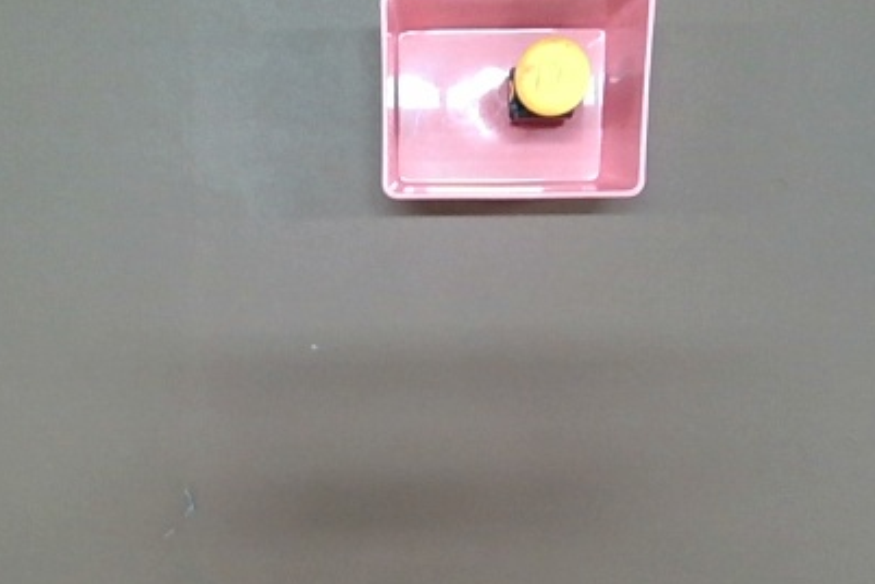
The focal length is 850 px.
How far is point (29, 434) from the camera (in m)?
0.573
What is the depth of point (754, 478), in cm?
57.1
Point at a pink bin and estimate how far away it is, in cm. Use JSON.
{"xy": [449, 38], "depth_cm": 50.8}
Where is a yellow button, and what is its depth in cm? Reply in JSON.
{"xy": [551, 70], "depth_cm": 43.8}
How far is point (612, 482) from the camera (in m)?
0.573
